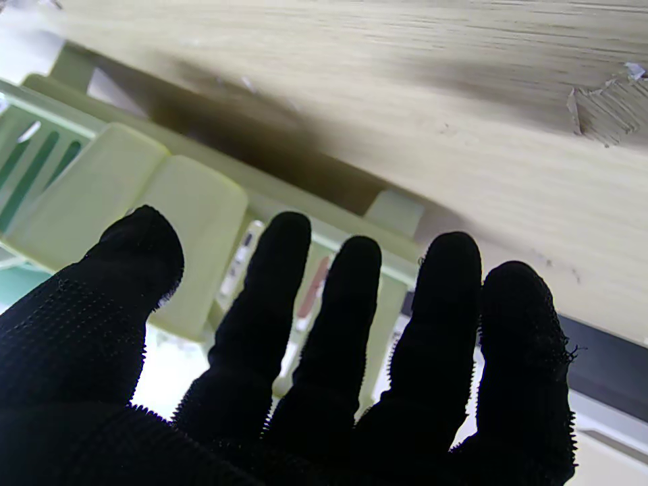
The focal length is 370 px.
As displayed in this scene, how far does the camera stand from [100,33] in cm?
25.0

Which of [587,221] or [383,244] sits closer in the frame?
[587,221]

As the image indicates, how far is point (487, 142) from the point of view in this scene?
0.182m

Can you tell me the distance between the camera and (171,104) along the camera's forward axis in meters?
0.345

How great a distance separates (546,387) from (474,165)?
13.9 centimetres

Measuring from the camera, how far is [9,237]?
195 millimetres

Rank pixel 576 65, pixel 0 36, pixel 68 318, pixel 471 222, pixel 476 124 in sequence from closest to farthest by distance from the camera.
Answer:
1. pixel 68 318
2. pixel 576 65
3. pixel 476 124
4. pixel 471 222
5. pixel 0 36

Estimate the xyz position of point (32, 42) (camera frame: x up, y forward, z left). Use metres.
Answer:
(0.198, 0.343, 0.287)

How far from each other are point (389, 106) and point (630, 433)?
579 millimetres

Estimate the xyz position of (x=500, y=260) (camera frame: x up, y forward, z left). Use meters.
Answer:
(-0.018, 0.374, -0.171)

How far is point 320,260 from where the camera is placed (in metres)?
0.290

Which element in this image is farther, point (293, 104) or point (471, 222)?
point (471, 222)

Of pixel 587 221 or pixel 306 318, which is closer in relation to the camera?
pixel 587 221

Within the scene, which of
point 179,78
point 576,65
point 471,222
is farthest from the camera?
point 471,222

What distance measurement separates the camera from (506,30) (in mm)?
117

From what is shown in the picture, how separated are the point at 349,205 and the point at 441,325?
31.2 cm

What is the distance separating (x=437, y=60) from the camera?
5.54 inches

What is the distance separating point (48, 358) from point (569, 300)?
474 millimetres

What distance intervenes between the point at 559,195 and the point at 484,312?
0.126 metres

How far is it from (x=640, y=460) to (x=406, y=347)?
58.8 centimetres

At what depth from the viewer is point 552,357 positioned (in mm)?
100

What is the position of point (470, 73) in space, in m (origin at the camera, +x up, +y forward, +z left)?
(0.062, 0.141, -0.053)

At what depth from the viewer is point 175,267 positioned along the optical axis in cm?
9.3
